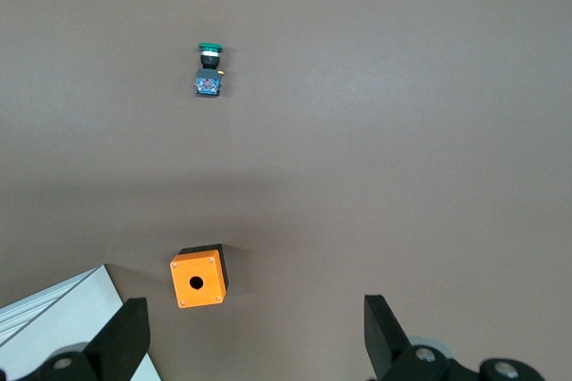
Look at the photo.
Along the line the hand is pointing, how far ahead of the fingertips does the orange box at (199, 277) lie? Round it.
16 inches
Could you work out how far sideways the hand has to go to line up with the orange box? Round it.
5 inches to the left
